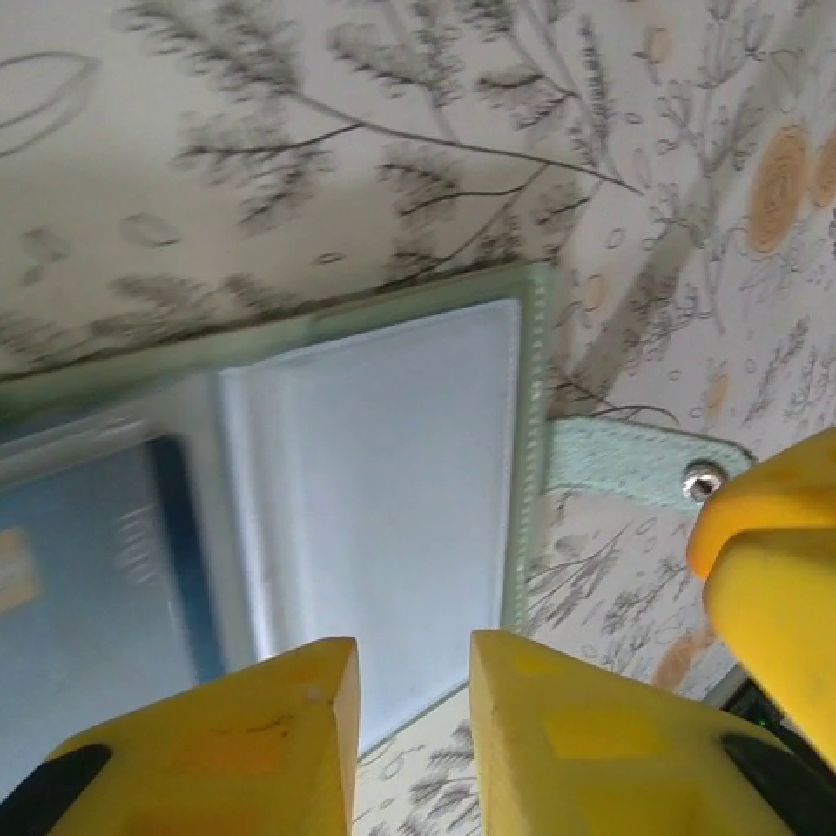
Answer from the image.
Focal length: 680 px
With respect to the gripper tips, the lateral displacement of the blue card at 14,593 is 50 mm left.
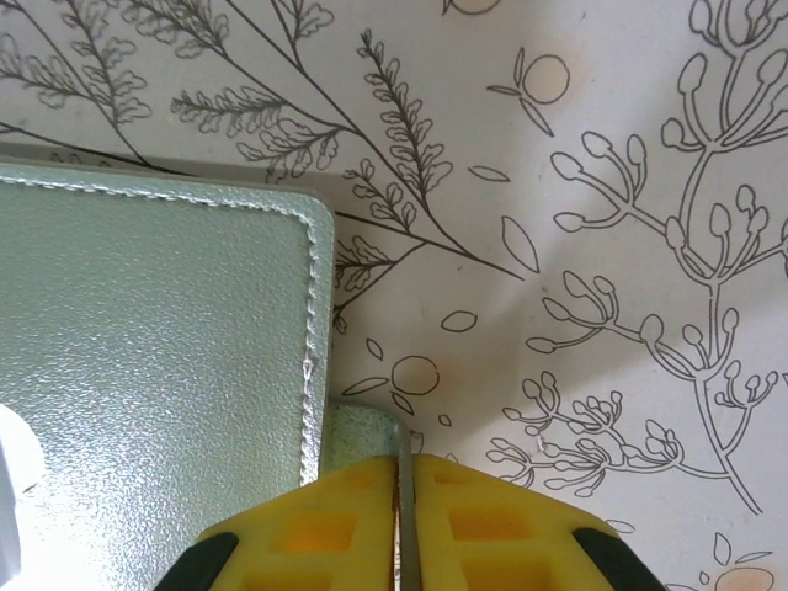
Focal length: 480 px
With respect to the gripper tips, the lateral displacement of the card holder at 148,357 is 46 mm left.
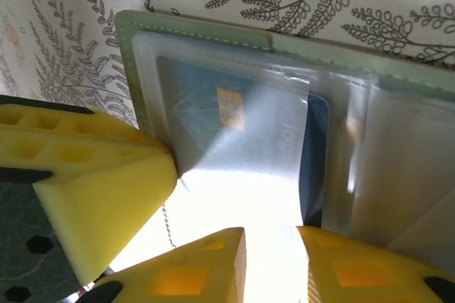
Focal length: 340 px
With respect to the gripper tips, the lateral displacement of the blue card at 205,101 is 19 mm left.
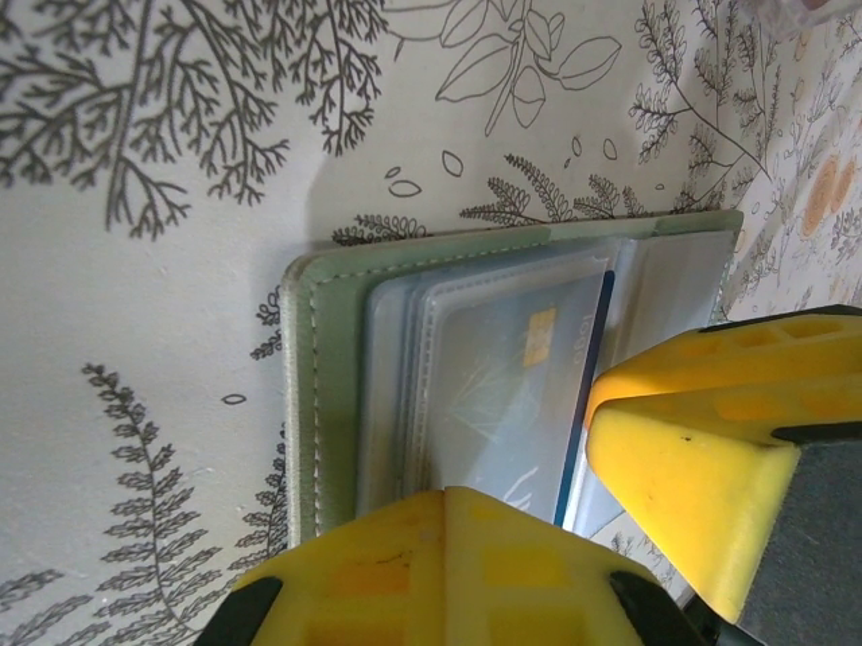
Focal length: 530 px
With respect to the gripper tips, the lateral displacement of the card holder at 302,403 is 21 mm left.
